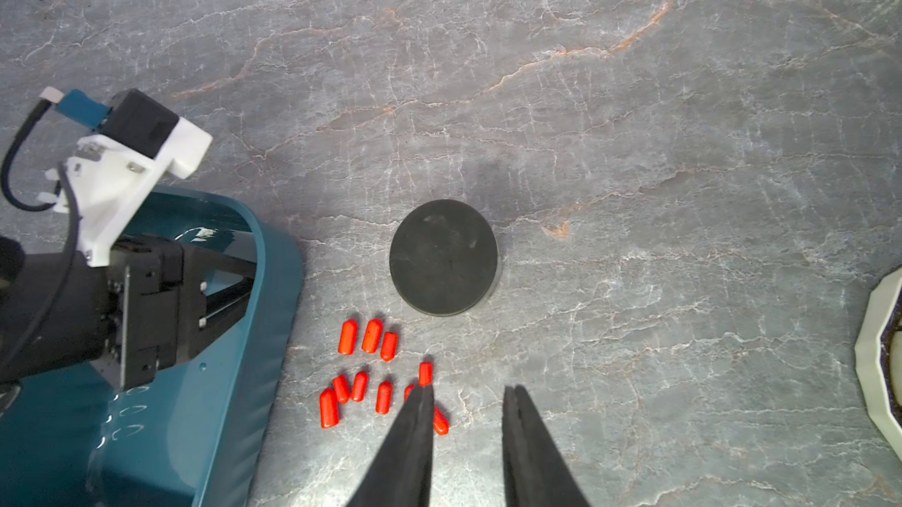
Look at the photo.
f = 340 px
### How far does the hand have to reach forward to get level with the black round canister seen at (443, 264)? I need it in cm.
11.4

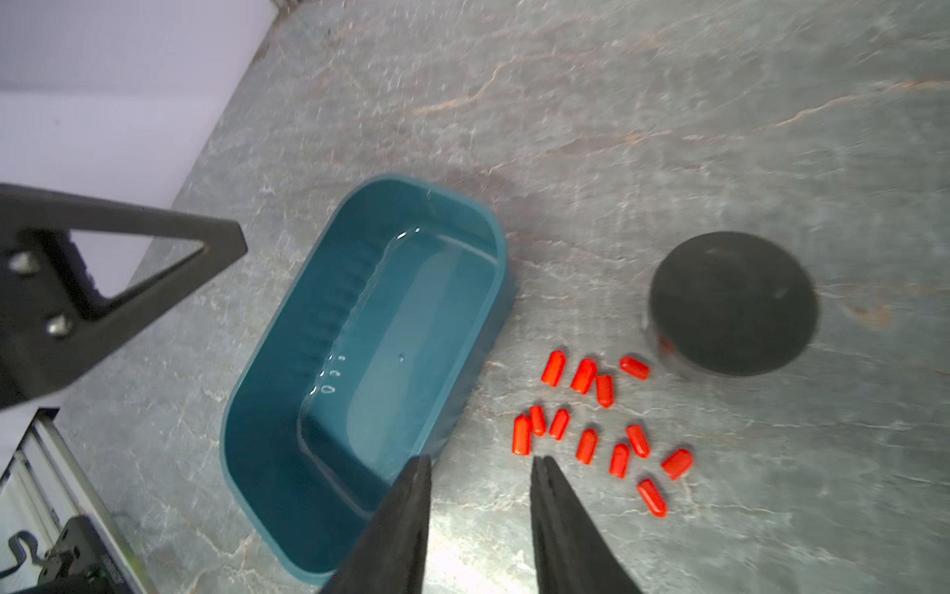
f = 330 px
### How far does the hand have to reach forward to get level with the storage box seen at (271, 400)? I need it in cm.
14.5

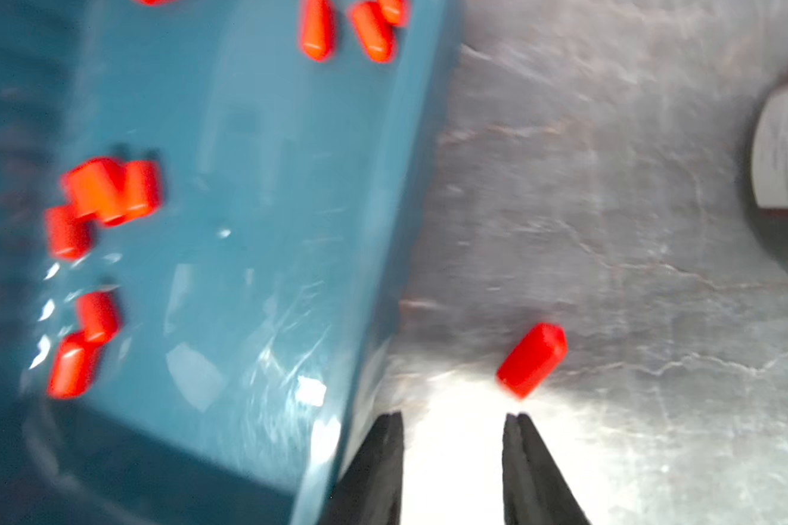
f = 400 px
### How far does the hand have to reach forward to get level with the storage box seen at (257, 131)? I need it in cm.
7.5

